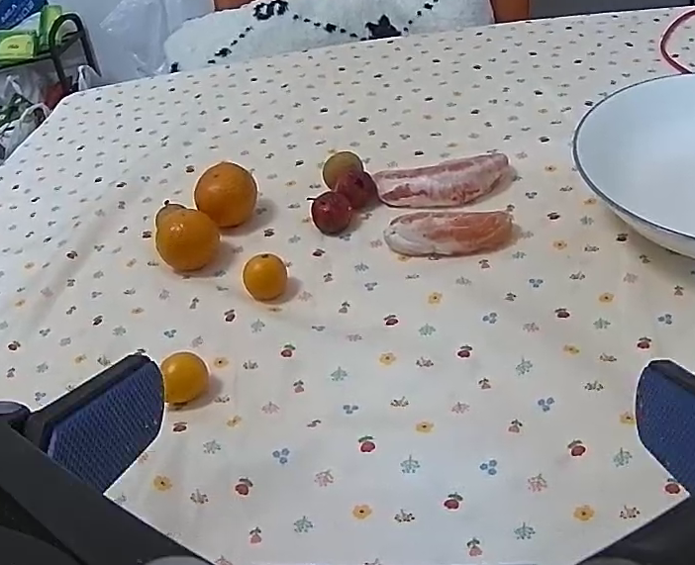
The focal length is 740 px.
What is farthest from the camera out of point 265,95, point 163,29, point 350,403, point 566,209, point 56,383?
point 163,29

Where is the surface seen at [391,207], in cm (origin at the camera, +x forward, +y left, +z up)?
(46.6, -2.8, 4.7)

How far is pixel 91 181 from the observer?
0.574m

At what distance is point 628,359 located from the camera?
0.326 metres

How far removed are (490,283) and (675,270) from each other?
10.0 centimetres

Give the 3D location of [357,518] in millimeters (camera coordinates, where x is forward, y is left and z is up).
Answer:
(290, -3, -96)

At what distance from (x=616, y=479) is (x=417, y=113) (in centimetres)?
36.0

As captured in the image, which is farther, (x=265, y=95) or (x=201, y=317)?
(x=265, y=95)

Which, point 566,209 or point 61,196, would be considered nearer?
point 566,209

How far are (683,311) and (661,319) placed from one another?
13 millimetres

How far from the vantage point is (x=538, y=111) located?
1.749ft

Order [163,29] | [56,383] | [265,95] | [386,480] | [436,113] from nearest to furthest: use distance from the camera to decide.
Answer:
1. [386,480]
2. [56,383]
3. [436,113]
4. [265,95]
5. [163,29]

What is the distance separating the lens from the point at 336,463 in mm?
313

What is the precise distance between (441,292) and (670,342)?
0.122m

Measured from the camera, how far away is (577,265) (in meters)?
0.386

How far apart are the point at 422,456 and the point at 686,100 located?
31.1 centimetres

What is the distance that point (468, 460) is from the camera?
301 millimetres

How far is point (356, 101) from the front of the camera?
604 millimetres

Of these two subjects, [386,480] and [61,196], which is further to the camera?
[61,196]

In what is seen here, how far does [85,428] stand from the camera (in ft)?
0.344

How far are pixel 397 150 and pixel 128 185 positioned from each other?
0.682 ft

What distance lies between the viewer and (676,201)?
1.327ft

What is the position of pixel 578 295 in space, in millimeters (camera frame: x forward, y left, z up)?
(367, -118, -8)
